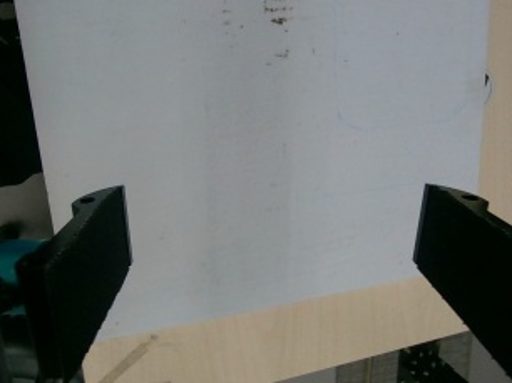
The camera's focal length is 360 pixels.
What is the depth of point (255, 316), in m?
0.434
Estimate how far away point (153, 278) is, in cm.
37.9
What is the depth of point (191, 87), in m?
0.354
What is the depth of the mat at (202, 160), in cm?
41.0
